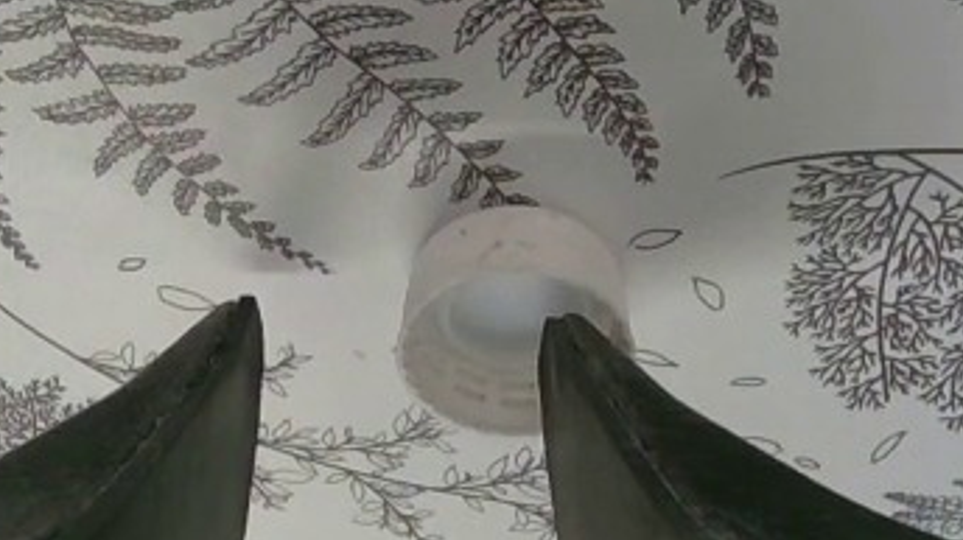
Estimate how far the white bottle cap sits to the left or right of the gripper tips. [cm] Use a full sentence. The TCP must translate sideways to align with the white bottle cap, by 1.3 centimeters right.
